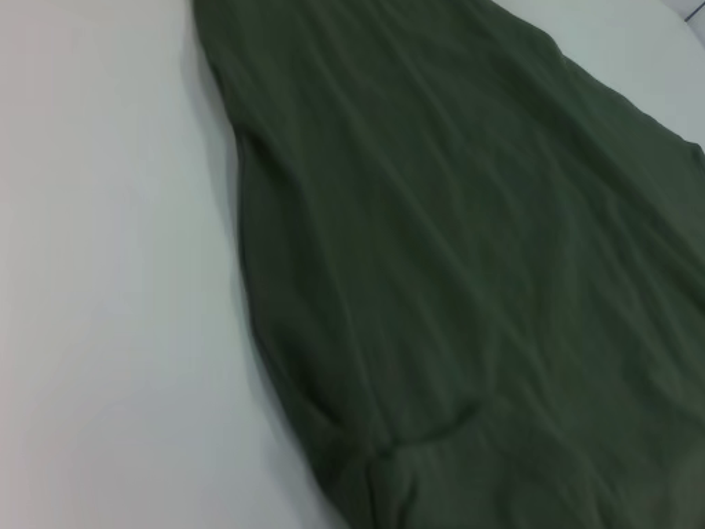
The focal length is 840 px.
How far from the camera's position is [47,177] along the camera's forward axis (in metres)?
0.221

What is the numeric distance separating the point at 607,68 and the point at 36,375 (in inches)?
25.27

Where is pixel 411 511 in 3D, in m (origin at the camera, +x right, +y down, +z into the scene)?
(0.015, 0.065, 0.219)

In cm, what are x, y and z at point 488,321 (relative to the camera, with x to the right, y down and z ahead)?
(5.2, 2.2, 31.8)

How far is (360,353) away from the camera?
0.802 ft

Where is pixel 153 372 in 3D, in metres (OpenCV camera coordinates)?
(-0.048, 0.026, 0.203)

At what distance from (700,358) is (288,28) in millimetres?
270

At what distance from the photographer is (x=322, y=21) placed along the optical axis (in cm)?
38.9

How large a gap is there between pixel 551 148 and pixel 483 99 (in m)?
0.056

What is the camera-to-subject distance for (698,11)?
120.3 cm

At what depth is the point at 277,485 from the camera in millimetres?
207

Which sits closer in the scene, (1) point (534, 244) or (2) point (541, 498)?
(2) point (541, 498)

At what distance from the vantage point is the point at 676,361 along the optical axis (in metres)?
0.417

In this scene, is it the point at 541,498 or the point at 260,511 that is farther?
the point at 541,498

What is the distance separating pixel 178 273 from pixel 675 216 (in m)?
0.424

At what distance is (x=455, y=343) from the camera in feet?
0.962

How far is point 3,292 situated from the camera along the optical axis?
19.0 centimetres

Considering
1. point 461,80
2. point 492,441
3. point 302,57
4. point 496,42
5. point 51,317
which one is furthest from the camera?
point 496,42

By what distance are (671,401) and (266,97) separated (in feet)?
0.740

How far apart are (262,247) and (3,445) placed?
10.4cm

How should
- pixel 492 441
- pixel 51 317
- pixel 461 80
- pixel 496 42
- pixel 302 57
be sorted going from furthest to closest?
pixel 496 42 > pixel 461 80 > pixel 302 57 > pixel 492 441 > pixel 51 317

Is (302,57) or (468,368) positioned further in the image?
(302,57)

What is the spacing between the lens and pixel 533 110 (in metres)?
0.509
